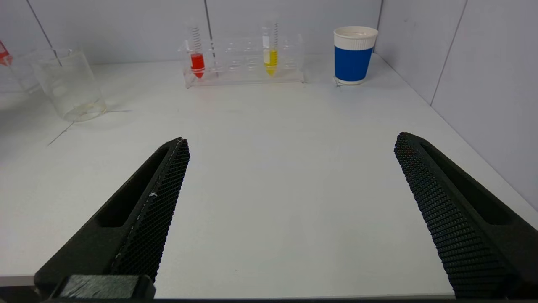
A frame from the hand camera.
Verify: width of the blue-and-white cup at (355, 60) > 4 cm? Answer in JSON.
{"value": true}

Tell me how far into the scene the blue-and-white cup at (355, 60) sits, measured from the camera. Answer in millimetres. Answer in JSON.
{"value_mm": 489}

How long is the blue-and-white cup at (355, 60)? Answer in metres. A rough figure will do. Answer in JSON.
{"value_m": 0.11}

